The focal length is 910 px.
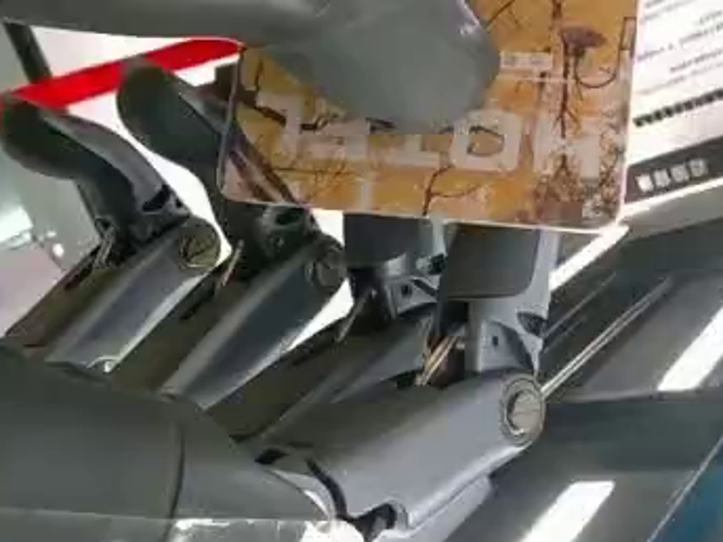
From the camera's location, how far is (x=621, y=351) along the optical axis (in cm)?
616.2

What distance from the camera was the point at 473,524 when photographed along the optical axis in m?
4.176

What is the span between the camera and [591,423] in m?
4.506

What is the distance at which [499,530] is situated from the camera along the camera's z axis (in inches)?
159.59

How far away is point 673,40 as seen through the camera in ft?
23.703

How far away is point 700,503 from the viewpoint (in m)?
2.886
